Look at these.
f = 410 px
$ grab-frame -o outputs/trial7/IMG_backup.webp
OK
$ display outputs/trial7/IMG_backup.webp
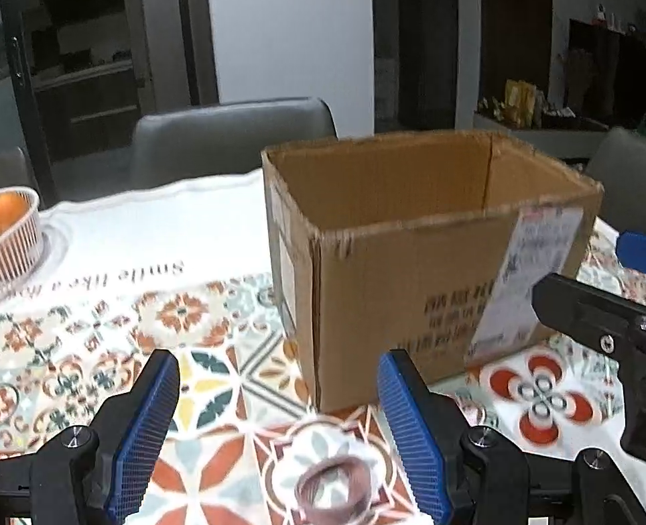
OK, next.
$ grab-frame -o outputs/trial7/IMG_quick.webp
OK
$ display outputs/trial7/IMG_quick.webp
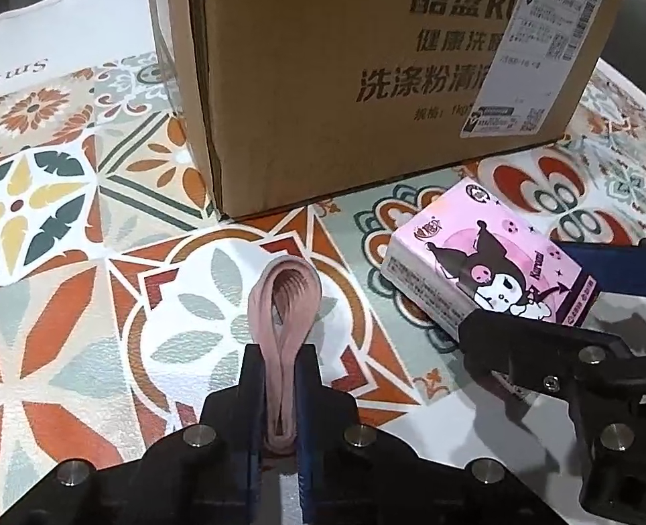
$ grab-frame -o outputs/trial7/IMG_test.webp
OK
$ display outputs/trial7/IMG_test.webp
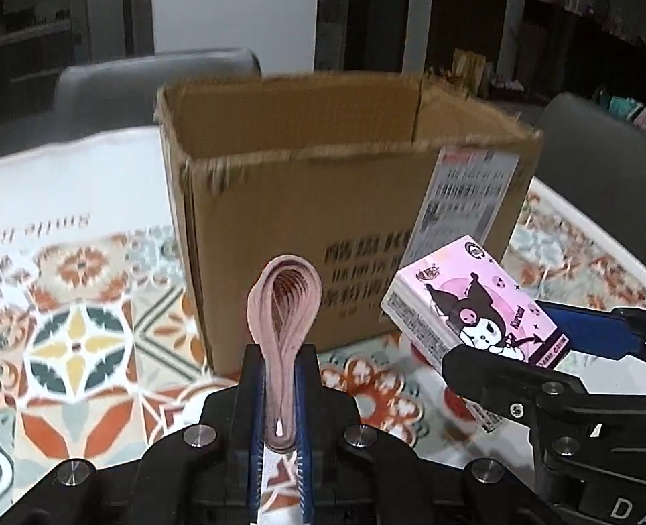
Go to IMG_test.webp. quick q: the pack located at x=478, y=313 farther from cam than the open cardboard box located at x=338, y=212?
No
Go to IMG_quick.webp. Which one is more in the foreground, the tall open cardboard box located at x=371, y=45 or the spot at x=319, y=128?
the tall open cardboard box located at x=371, y=45
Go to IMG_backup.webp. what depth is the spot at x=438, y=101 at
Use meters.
Close to 2.95 m.
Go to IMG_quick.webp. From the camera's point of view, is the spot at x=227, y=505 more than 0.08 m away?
No
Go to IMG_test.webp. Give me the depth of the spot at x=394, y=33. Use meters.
The spot at x=394, y=33 sits about 2.64 m away.
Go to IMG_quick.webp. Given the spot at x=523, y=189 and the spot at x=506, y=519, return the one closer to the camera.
It's the spot at x=506, y=519.
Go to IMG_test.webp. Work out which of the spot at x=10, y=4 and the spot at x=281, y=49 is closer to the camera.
The spot at x=281, y=49 is closer to the camera.
